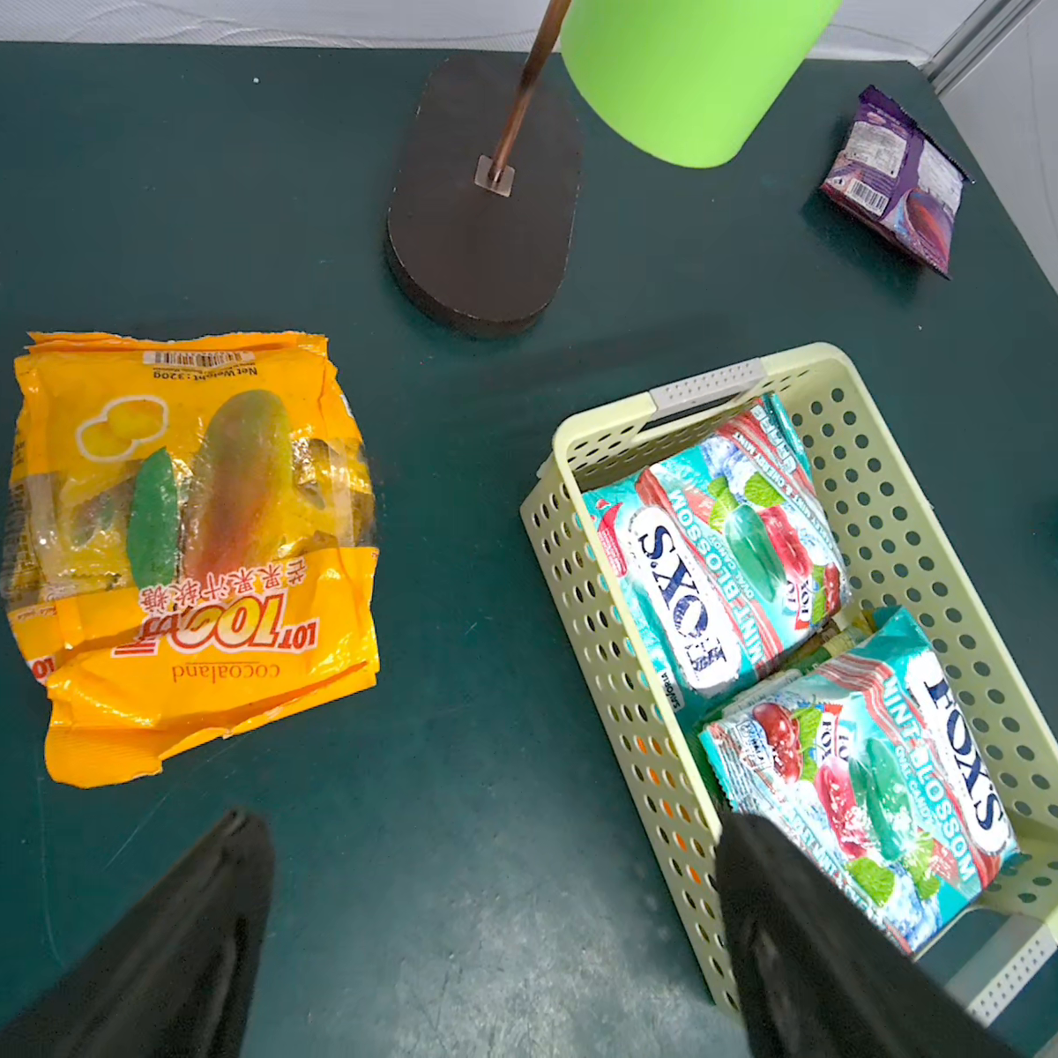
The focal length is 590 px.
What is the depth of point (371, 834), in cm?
27.9
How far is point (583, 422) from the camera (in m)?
0.280
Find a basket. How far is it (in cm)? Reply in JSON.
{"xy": [902, 563], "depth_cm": 34.8}
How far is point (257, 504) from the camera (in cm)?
25.9
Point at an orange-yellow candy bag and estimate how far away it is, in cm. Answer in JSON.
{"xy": [190, 556], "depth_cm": 25.2}
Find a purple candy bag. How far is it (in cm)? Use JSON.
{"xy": [896, 182], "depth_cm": 51.4}
